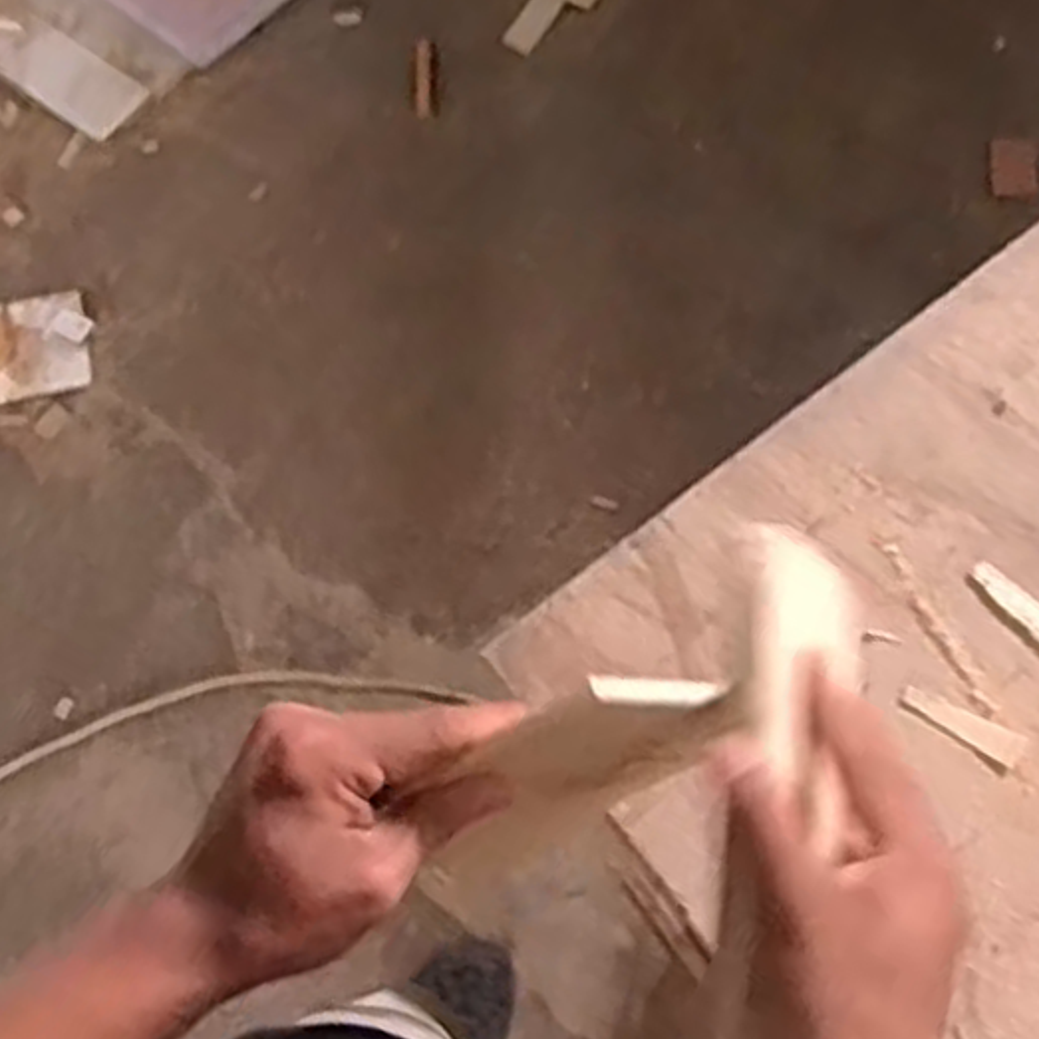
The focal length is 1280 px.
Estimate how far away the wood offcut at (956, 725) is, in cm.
72.3
